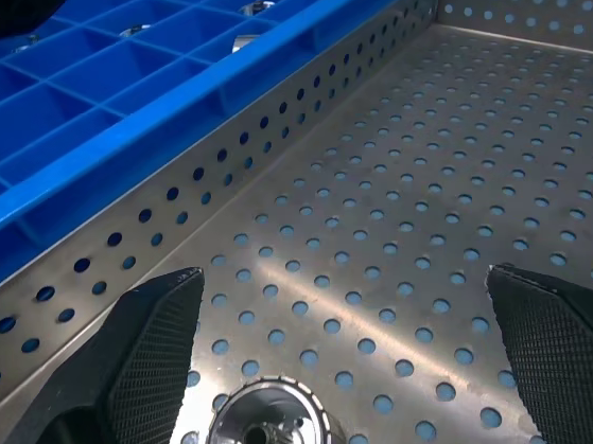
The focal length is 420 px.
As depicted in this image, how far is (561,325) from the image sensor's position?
74 mm

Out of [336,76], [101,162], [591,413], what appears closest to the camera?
[591,413]

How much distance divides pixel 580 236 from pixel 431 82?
0.156m

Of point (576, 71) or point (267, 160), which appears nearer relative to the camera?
point (267, 160)

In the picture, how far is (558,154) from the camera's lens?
24.1 cm

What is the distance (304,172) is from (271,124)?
34mm

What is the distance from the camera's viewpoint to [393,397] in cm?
15.3

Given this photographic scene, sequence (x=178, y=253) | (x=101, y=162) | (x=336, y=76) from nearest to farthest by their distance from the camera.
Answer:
(x=101, y=162) < (x=178, y=253) < (x=336, y=76)

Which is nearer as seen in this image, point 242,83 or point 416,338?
point 416,338

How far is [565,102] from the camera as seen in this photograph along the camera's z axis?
27.6 cm

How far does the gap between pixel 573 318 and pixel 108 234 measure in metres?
0.161

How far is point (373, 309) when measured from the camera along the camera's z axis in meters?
0.180

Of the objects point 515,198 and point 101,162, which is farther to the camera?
point 515,198

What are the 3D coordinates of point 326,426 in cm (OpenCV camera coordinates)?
(0.9, 6.0, 12.2)

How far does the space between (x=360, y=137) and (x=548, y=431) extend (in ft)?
0.690

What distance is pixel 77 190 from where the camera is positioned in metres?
0.165

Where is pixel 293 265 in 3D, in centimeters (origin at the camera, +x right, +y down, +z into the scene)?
(-0.2, 2.1, 20.2)

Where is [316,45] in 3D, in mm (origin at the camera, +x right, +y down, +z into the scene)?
(12, -106, 253)

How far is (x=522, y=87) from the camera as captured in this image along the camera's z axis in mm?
292

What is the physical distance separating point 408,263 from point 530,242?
6.1cm

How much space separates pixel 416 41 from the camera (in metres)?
0.347

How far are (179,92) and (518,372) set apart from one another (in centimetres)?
17.5

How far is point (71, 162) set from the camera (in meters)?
0.162
